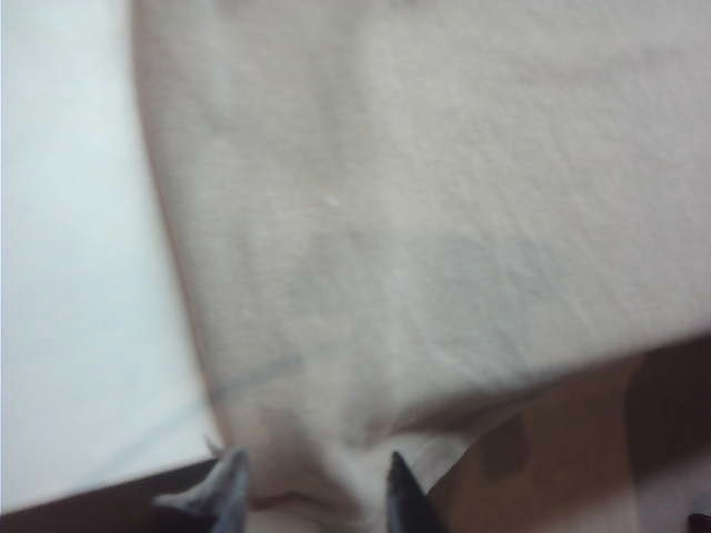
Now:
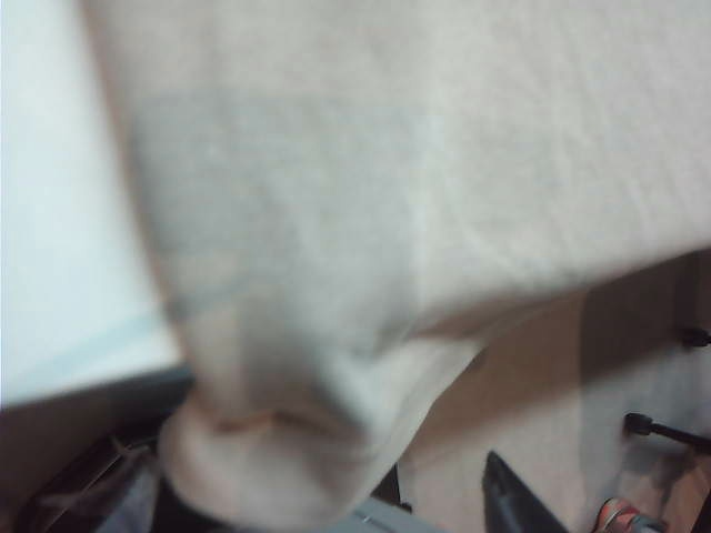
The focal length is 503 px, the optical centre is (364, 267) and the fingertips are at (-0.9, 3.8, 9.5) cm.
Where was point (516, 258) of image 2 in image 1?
[476, 366]
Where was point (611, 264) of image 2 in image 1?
[564, 367]
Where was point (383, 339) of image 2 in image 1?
[370, 433]
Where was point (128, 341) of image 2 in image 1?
[180, 428]
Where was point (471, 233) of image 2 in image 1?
[436, 350]
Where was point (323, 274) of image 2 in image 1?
[321, 387]
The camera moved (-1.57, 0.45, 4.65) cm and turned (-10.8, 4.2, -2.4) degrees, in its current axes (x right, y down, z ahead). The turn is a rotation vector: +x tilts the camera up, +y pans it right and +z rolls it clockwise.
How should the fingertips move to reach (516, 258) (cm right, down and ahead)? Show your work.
Same point in image 1: (476, 366)
Lens distortion: small
Corrected for the turn = (476, 366) rotated by (10.8, -4.2, 2.4) degrees = (434, 273)
Parallax in x = 434 - 516 = -82 px
Pixels from centre = 434 - 364 = 70 px
Depth = (focal length * move right - pixels from centre * move ahead) / parallax = (503 * (-1.57) - 70 * 4.65) / (-82) = (-789.71 - 325.5) / (-82) = -1115.21 / (-82) = 13.6 cm
Right of the camera = (x - centre x) * depth / focal length = (516 - 364) * 13.6 / 503 = 4.1 cm
Down from the camera = (y - centre y) * depth / focal length = (258 - 267) * 13.6 / 503 = -0.2 cm
Offset = (right, down, depth) - fingertips = (4.1, -0.2, 13.6) - (-0.9, 3.8, 9.5) = (5.0, -4.0, 4.1) cm
Between the fingers? no
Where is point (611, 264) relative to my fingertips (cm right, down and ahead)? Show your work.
Same point in image 1: (564, 367)
Lens distortion: small
Corrected for the turn = (564, 367) rotated by (10.8, -4.2, 2.4) degrees = (517, 277)
Parallax in x = 517 - 611 = -94 px
Pixels from centre = 517 - 364 = 153 px
Depth = (focal length * move right - pixels from centre * move ahead) / parallax = (503 * (-1.57) - 153 * 4.65) / (-94) = (-789.71 - 711.45) / (-94) = -1501.16 / (-94) = 16.0 cm
Right of the camera = (x - centre x) * depth / focal length = (611 - 364) * 16.0 / 503 = 7.9 cm
Down from the camera = (y - centre y) * depth / focal length = (264 - 267) * 16.0 / 503 = -0.1 cm
Offset = (right, down, depth) - fingertips = (7.9, -0.1, 16.0) - (-0.9, 3.8, 9.5) = (8.8, -3.9, 6.5) cm
Between the fingers? no
